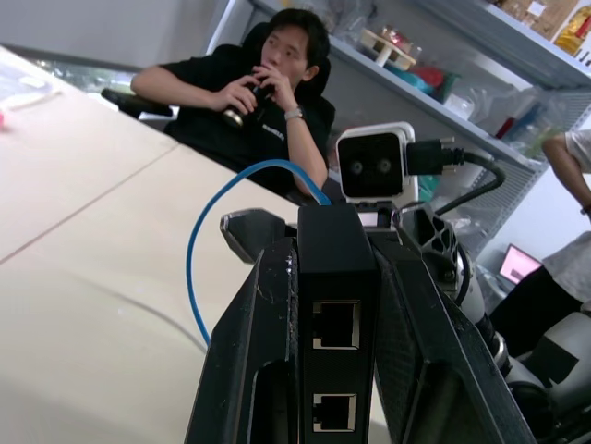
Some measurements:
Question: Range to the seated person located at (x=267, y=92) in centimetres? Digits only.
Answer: 100

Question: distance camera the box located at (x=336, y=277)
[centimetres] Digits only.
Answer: 8

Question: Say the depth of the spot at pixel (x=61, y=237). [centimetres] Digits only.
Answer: 34

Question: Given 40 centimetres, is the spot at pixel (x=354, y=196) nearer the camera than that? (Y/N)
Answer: Y

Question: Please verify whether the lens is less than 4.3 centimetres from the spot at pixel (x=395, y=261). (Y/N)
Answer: N

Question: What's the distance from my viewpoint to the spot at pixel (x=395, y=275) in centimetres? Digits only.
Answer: 7

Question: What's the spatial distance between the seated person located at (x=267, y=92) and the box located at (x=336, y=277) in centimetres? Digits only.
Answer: 100

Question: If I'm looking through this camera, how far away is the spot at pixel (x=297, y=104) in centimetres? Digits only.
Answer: 99

